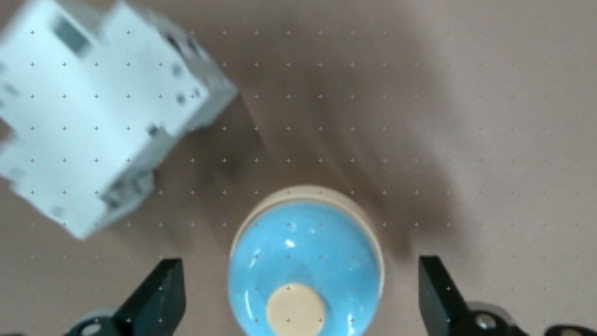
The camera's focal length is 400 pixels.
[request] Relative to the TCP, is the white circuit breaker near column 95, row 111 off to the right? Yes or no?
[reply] no
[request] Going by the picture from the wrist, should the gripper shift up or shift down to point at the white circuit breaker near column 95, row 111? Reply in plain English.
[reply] Up, in the camera frame.
